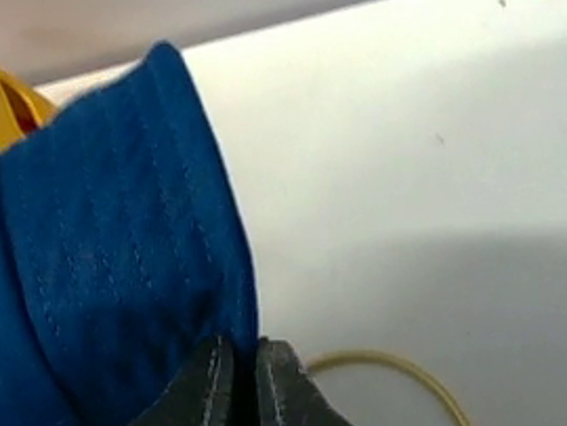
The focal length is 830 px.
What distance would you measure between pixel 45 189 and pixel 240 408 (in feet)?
0.26

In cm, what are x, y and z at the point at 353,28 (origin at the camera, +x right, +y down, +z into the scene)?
(4.0, -10.6, 48.1)

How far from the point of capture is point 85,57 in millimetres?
641

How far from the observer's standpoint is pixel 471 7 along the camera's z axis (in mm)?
432

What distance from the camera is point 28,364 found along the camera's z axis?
6.56 inches

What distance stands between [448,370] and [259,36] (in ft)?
0.85

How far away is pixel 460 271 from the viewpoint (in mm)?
387

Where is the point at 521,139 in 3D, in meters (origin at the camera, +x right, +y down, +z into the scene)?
(0.110, -0.034, 0.389)

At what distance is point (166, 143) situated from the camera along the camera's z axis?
173mm

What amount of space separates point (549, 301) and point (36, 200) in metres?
0.25

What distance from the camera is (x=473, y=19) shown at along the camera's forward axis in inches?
16.87

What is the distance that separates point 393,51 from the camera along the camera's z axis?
45.6 cm

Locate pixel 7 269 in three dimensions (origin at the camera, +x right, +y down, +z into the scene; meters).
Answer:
(-0.060, 0.012, 0.177)

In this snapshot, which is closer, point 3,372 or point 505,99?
point 3,372

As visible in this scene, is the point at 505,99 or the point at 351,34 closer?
the point at 505,99

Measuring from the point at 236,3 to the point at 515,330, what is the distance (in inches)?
10.85

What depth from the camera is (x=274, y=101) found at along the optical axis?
50.5cm

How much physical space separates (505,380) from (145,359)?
23.5 cm

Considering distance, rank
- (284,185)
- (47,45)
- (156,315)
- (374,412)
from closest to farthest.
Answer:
(156,315) < (374,412) < (284,185) < (47,45)

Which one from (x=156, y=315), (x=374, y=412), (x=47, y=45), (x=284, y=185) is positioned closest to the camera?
(x=156, y=315)

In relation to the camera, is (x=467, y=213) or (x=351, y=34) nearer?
(x=467, y=213)

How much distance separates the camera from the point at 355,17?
0.48 meters

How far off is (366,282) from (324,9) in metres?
0.18
